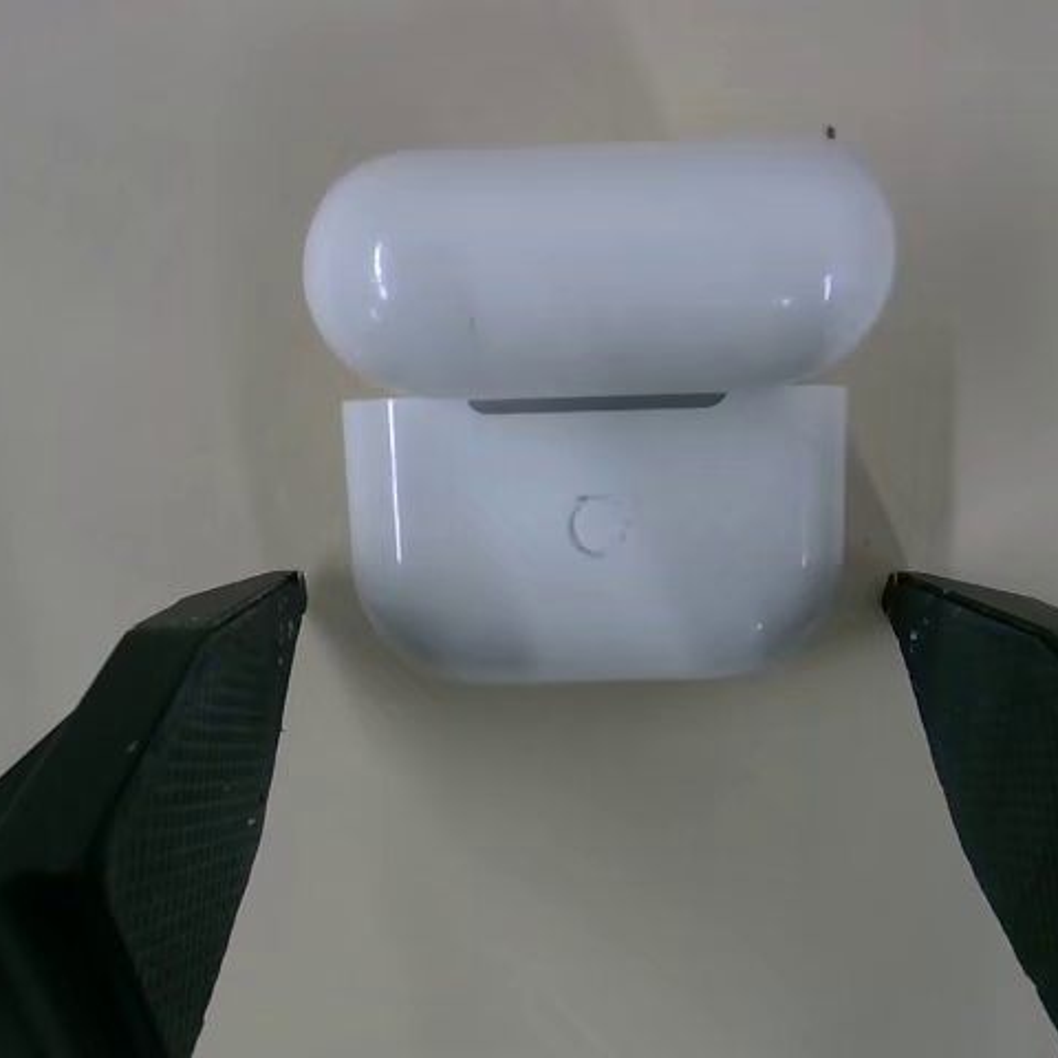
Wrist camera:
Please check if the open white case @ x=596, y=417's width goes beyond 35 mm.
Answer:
yes
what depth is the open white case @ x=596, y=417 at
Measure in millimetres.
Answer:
87 mm
